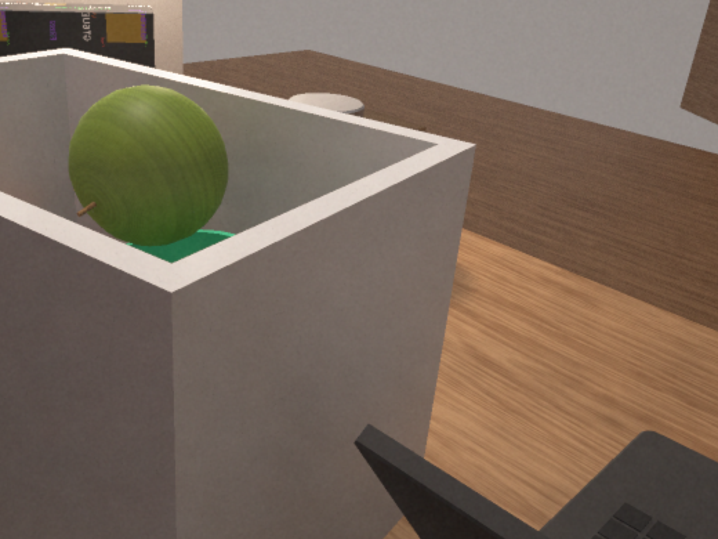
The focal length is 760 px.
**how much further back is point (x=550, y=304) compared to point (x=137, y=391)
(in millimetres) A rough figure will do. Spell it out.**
four hundred seventy-four millimetres

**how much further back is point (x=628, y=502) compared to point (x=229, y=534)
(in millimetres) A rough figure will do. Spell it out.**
one hundred eighty-four millimetres

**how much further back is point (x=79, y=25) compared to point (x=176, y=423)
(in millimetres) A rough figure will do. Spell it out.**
four hundred seventy-two millimetres

